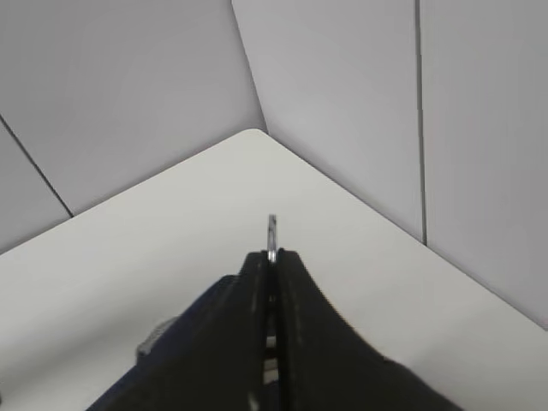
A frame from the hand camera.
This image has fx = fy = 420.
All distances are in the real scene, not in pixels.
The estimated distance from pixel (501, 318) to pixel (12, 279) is 0.603 m.
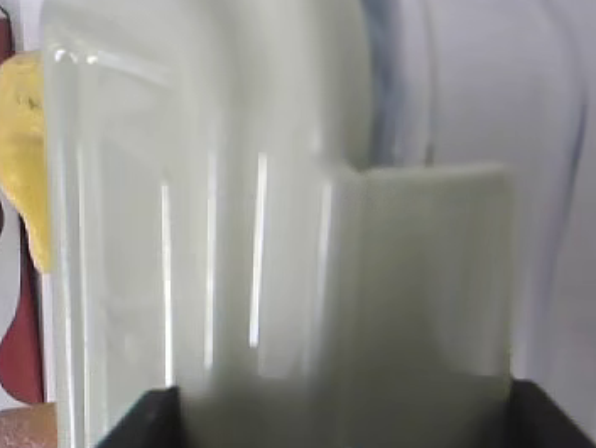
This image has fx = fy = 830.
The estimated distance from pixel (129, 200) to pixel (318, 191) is 0.046 m.
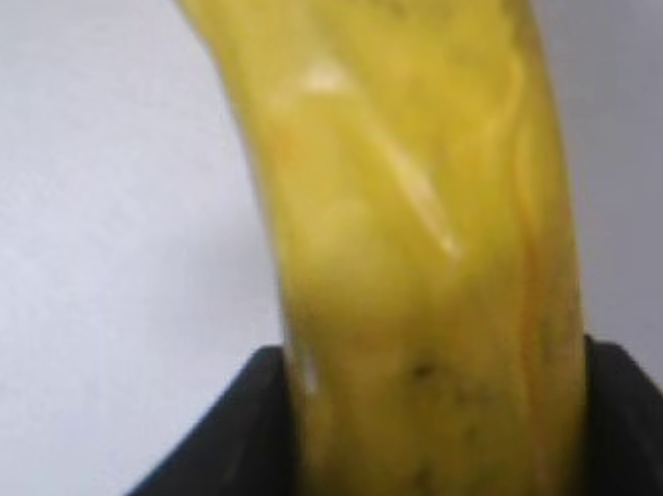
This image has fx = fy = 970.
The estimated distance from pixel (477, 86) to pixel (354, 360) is 0.027 m.
